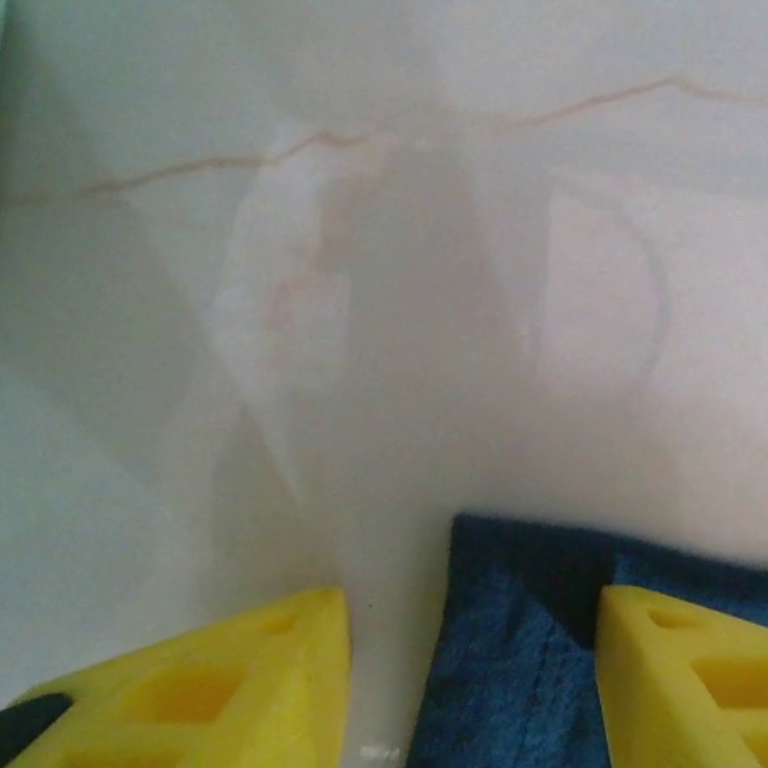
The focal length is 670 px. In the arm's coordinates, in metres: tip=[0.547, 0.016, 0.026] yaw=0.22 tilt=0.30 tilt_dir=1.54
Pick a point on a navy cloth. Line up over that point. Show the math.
Navy cloth: pixel (512, 705)
Going straight down, the gripper lands at: (472, 621)
Error right in the picture ≈ 0.006 m
Error up in the picture ≈ -0.015 m
Picture right, in the arm's axes = (cos(yaw), sin(yaw)) = (cos(0.22), sin(0.22)) = (0.976, 0.218)
Picture up, in the arm's axes = (-sin(yaw), cos(yaw)) = (-0.218, 0.976)
Move = error right × picture right + error up × picture up = 0.006 × (0.976, 0.218) + (-0.015) × (-0.218, 0.976) = (0.009, -0.013) m
New position = tip + move = (0.547, 0.016) + (0.009, -0.013) = (0.556, 0.003) m
Length of the move = √(0.009² + (-0.013)²) = 0.016 m
Lined up before moving (within 0.02 m)? 0.016 < 0.02, so yes
